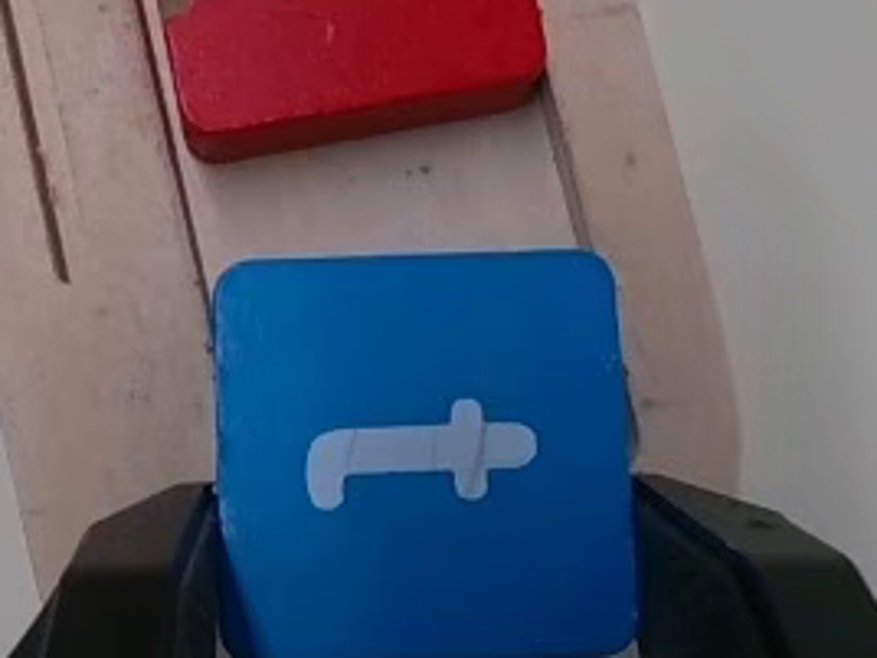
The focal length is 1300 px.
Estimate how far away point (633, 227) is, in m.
0.11
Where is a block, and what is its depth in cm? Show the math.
Location: (427, 492)
Opposite edges: (221, 467), (630, 452)
Size in pixels = √((630 − 221)² + (467 − 452)²) = 409 px
Physical size ≈ 2.9 cm
Distance = focal length × physical size ÷ size in pixels = 1300 × 2.9 ÷ 409 = 9.2 cm
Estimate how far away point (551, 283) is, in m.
0.09
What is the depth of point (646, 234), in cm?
11.4
